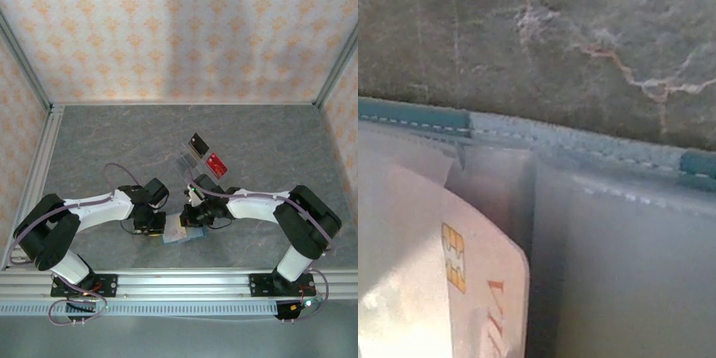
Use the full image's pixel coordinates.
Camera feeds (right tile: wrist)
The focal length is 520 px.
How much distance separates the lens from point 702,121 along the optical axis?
78 millimetres

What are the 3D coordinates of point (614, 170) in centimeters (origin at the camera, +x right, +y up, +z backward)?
(1.2, 0.1, -8.5)

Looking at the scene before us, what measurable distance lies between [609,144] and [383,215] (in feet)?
0.183

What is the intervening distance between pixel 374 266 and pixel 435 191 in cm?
3.3

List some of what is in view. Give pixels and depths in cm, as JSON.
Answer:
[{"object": "pale card", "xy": [475, 300], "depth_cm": 9.3}]

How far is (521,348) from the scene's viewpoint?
80 millimetres

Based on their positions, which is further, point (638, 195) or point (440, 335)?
point (440, 335)

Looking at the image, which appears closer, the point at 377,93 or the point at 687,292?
the point at 687,292

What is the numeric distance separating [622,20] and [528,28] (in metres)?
0.018

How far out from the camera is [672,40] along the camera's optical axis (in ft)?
0.255

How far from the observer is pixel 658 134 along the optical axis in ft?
0.268

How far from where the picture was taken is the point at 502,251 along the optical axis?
8.6 cm

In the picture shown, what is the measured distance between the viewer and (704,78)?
76 millimetres

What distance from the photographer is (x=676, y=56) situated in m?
0.078

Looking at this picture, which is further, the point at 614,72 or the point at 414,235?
the point at 414,235

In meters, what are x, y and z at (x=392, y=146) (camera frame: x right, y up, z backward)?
(-0.030, 0.007, -0.109)

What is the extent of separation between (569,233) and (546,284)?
12 mm

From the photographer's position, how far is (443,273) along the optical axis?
102 millimetres
